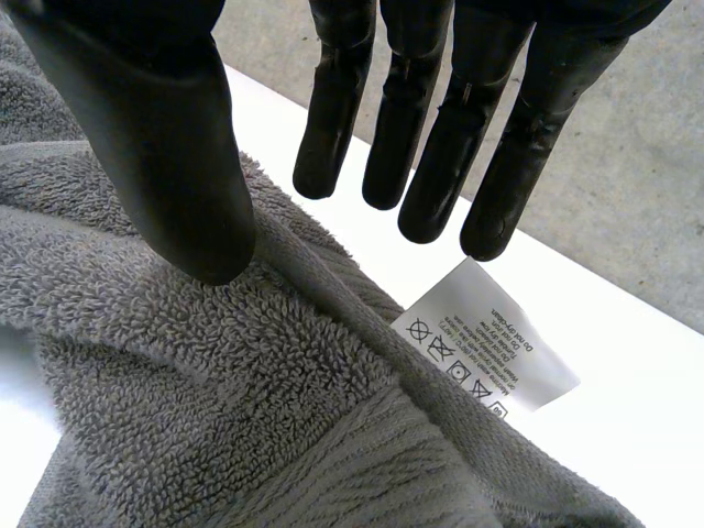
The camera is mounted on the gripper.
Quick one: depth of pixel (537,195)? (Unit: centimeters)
Looks like 57.5 cm.
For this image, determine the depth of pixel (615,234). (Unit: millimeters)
It's roughly 537 mm from the lens.
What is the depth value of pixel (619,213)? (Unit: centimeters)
53.0 cm from the camera.
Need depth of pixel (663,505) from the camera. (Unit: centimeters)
31.0 cm from the camera.
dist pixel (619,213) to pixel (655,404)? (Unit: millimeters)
Looks like 242 mm.
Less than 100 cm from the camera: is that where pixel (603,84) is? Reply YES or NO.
YES
